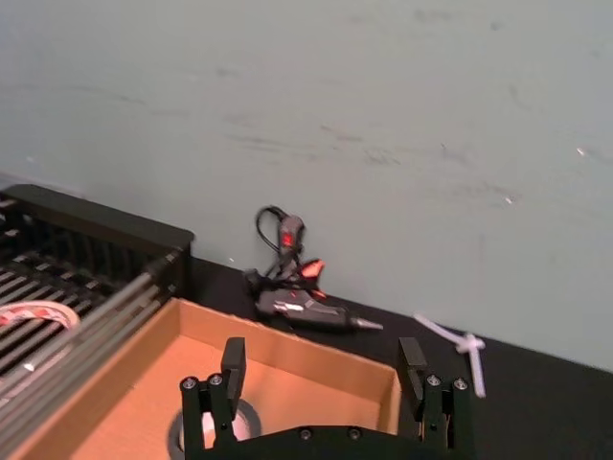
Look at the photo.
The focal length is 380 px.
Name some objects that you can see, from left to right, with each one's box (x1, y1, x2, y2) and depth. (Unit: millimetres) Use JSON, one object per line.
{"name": "black metal rack", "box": [0, 185, 193, 397], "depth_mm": 363}
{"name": "red white tape roll", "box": [0, 301, 79, 405], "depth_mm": 327}
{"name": "cardboard box", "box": [12, 299, 400, 460], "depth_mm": 274}
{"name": "gray tape roll", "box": [167, 400, 261, 460], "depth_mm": 246}
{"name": "black glue gun", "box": [244, 206, 383, 332], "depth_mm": 367}

